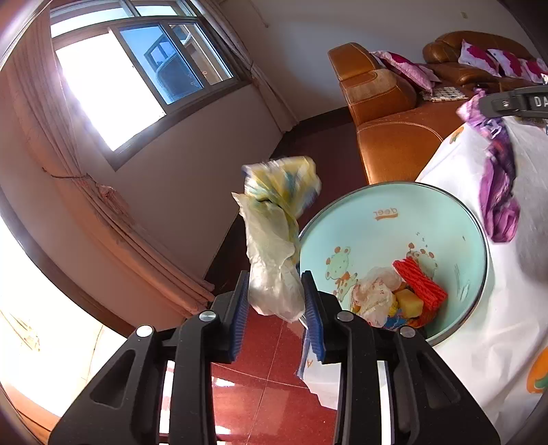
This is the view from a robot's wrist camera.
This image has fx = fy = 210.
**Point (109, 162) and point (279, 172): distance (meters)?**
Approx. 0.982m

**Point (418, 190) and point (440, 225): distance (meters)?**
Approx. 0.057m

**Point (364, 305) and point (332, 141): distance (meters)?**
Approx. 1.971m

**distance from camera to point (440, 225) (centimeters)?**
Approx. 21.6cm

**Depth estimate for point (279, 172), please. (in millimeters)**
Approx. 160mm

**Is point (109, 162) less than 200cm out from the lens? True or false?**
True

